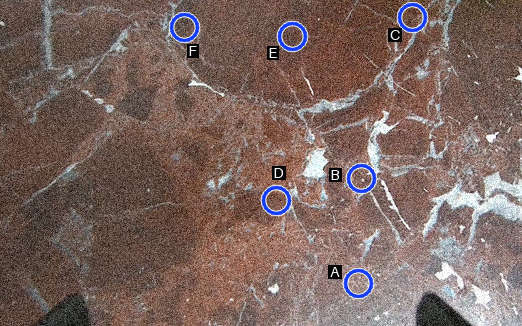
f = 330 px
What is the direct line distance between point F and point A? 20.2 centimetres
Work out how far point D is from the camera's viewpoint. 22.5 centimetres
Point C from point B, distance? 11.8 centimetres
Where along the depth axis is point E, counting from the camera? 23.7 centimetres
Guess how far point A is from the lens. 21.9 centimetres
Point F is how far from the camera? 23.8 centimetres
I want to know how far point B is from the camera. 22.6 centimetres
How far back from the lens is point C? 23.8 centimetres
